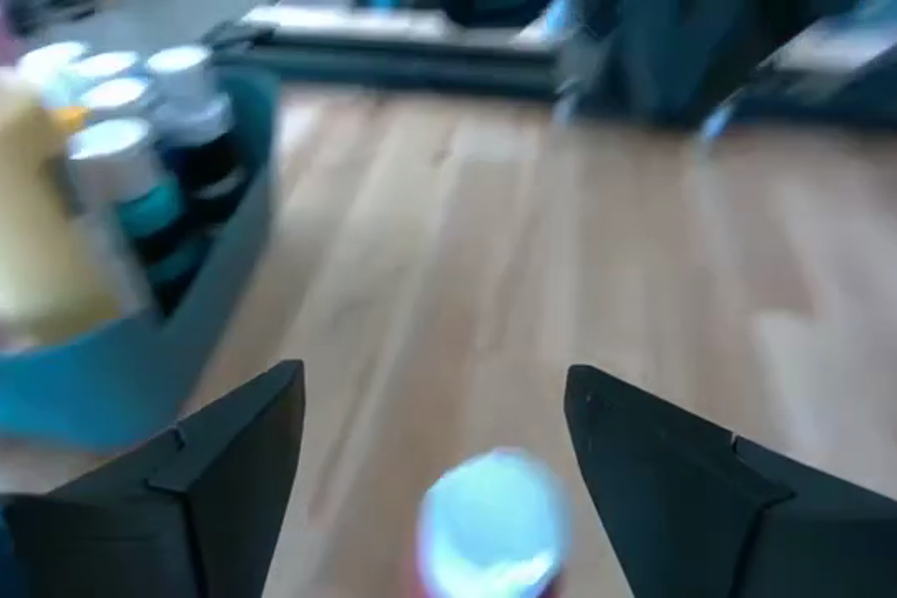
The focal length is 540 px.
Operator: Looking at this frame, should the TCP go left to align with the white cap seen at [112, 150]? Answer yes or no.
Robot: Yes
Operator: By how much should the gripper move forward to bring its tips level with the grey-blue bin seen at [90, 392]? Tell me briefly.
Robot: Approx. 6.7 cm.
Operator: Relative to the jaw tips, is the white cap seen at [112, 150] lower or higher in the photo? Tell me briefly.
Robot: The white cap seen at [112, 150] is higher in the photo.
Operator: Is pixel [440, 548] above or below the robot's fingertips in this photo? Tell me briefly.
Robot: Pixel [440, 548] appears below the robot's fingertips in the photo.
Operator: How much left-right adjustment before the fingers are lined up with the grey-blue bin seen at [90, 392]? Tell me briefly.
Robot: 11.5 cm left or so.
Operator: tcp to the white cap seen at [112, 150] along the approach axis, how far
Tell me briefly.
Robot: Looks like 10.4 cm.
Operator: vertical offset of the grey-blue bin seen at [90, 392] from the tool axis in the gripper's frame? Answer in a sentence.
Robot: Go 3.8 cm down.
